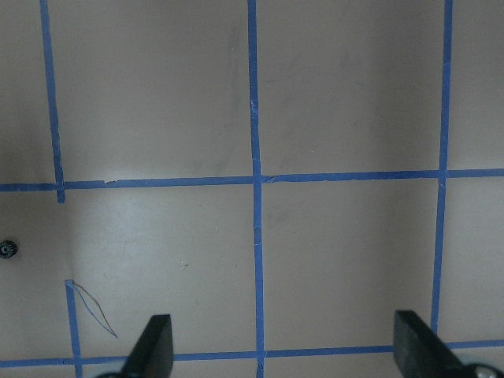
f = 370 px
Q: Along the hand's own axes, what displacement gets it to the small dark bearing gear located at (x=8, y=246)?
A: left by 0.324 meters, down by 0.048 meters and forward by 0.297 meters
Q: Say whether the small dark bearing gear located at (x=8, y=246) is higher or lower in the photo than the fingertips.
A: higher
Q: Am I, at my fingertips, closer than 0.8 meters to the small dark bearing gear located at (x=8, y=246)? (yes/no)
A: yes
